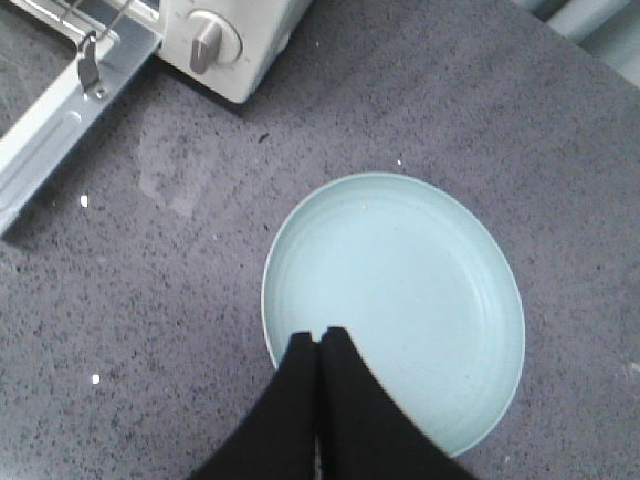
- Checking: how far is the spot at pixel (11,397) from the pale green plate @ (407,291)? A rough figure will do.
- around 262 millimetres
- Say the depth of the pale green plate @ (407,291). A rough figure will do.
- around 408 millimetres
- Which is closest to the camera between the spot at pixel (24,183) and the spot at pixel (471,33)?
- the spot at pixel (24,183)
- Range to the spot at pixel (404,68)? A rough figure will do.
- around 488 millimetres
